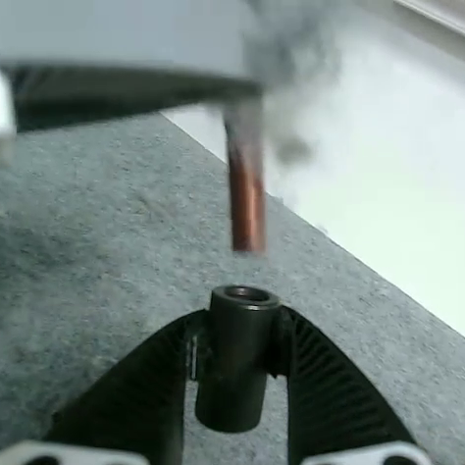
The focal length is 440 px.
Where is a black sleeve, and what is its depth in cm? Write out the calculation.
Position in the image: (234, 358)
Endpoints: (218, 431), (243, 286)
Apparent size = √((243 - 218)² + (431 - 286)²) = 147 px
Real size ≈ 3.9 cm
Depth = focal length · real size / apparent size = 440 · 3.9 / 147 = 11.7 cm
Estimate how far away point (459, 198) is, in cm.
41.7
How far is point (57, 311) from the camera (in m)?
0.255
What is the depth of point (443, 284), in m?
0.444
